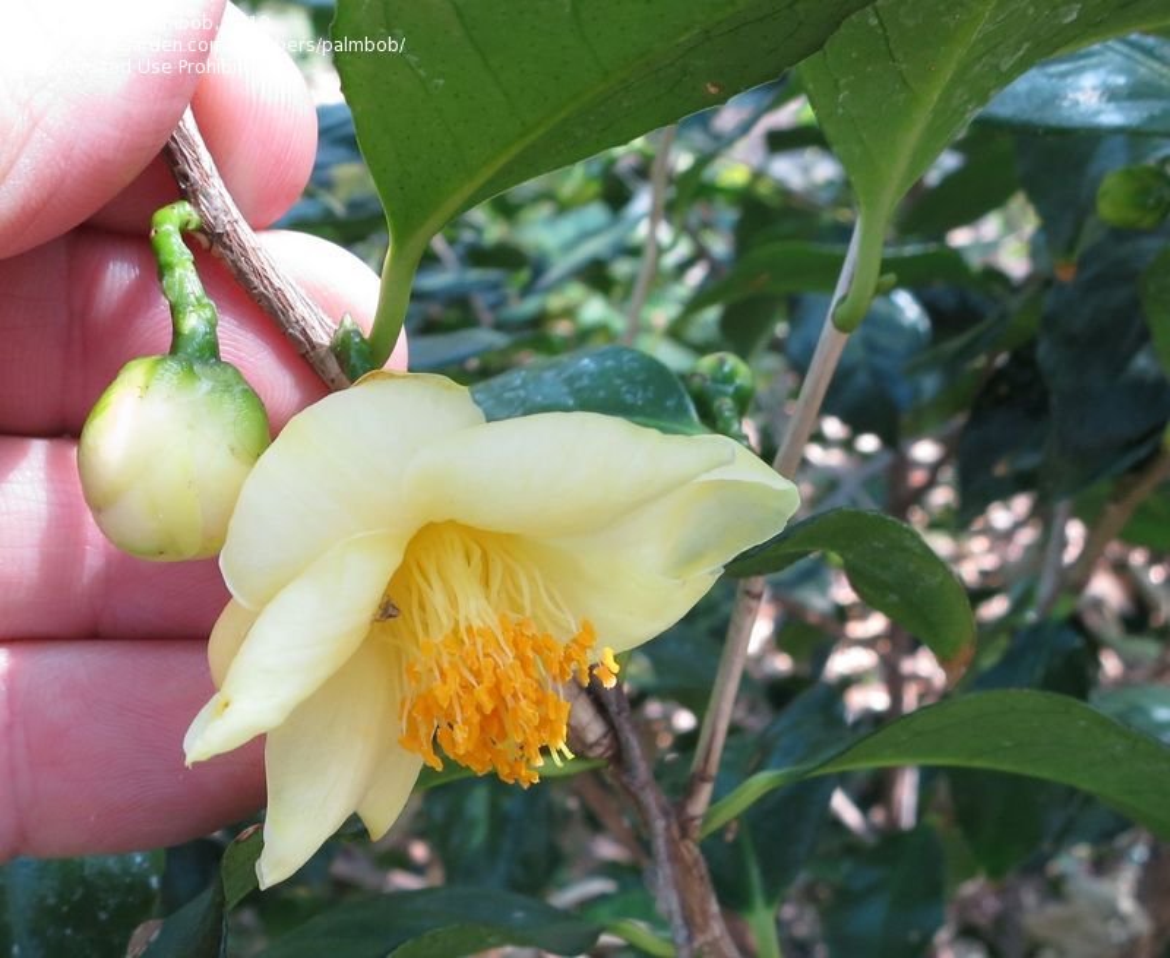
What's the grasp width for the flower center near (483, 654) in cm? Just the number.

1.7

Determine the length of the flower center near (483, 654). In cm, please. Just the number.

2.4

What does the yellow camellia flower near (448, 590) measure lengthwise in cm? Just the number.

5.2

